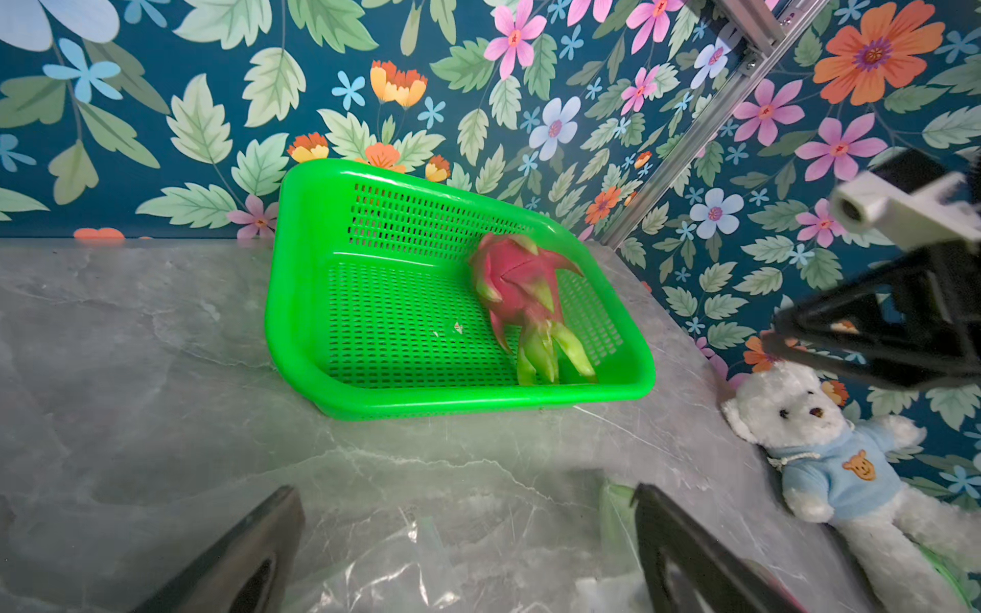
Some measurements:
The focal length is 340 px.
Prompt: Does the gripper have to shift right to be in line with the green basket located at x=383, y=346, which stays put? Format: JSON
Response: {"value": false}

Prompt: From the dragon fruit located at x=515, y=284, is the gripper toward the right or left edge of the image? Format: JSON
Response: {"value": "left"}

